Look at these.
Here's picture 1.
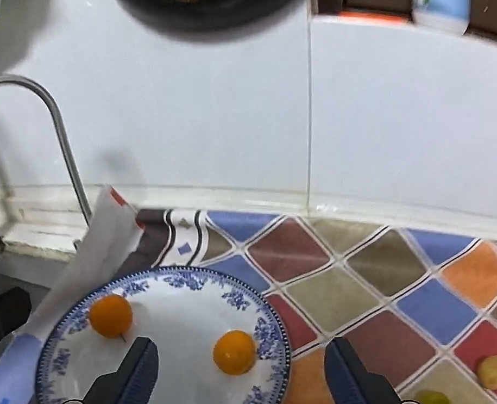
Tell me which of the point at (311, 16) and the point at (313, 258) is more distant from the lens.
The point at (313, 258)

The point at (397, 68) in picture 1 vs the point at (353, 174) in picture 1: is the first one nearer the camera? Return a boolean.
True

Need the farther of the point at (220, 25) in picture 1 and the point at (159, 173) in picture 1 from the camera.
The point at (159, 173) in picture 1

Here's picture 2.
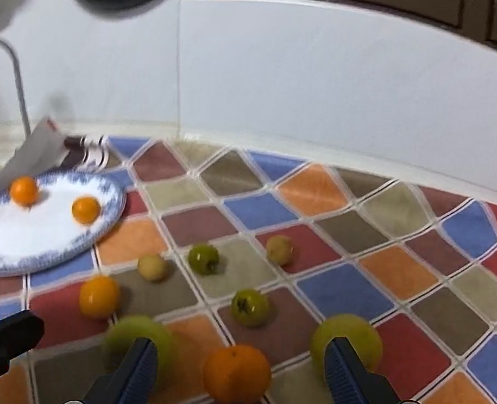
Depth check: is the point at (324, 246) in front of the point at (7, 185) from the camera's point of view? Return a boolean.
True

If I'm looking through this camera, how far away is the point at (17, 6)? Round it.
0.42 m

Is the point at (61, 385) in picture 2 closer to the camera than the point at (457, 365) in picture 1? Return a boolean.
True

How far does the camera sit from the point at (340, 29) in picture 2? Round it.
0.35 m

